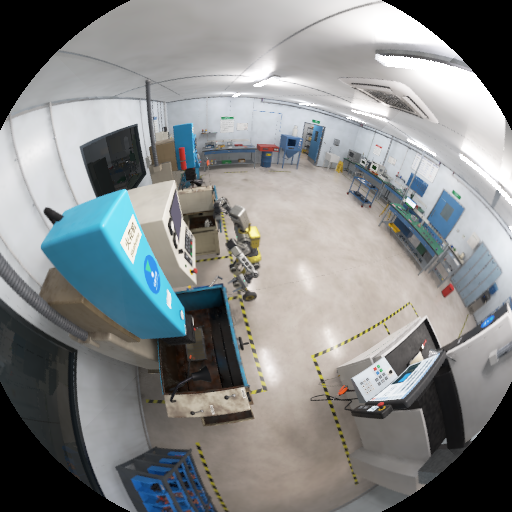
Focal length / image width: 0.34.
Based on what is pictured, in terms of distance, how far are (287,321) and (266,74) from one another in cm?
342.4

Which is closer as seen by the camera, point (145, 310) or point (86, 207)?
point (86, 207)

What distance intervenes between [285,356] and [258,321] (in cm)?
61.7

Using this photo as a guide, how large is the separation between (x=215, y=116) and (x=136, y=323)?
6.833 meters

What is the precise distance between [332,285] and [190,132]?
10.669 ft

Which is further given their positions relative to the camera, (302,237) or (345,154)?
(345,154)

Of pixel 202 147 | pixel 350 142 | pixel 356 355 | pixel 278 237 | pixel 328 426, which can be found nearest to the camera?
pixel 328 426

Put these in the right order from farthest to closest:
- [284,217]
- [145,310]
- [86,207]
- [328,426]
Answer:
[284,217] > [328,426] > [145,310] > [86,207]

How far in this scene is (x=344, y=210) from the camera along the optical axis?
14.952 feet

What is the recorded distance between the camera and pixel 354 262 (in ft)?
10.366

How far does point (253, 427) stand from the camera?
1289 millimetres

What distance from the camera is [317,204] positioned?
15.007 feet

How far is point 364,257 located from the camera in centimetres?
328.6

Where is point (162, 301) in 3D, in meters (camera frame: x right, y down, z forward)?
(-0.327, 0.159, 0.527)

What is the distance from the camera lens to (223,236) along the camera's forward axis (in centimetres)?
335.8

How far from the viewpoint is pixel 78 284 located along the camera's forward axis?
0.302 m

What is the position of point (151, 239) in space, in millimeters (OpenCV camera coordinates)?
(-490, -77, 702)

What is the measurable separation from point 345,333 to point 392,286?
1.733 m

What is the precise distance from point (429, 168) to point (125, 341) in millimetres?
8193

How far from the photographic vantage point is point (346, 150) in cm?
676.9

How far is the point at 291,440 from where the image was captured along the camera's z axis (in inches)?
45.57

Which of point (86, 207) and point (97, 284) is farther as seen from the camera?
point (97, 284)

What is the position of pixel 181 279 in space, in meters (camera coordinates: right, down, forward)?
(-0.453, 0.143, 0.973)
